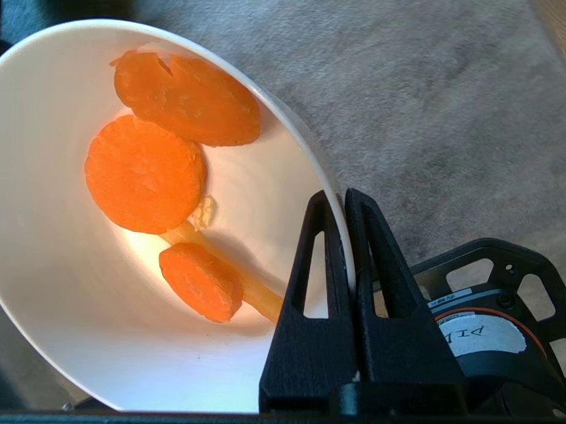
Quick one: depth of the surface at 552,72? Around 68.8 cm.
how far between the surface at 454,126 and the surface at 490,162 Around 10.6 cm.
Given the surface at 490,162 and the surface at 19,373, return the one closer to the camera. The surface at 490,162 is nearer.
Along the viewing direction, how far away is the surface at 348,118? About 79.7 cm.
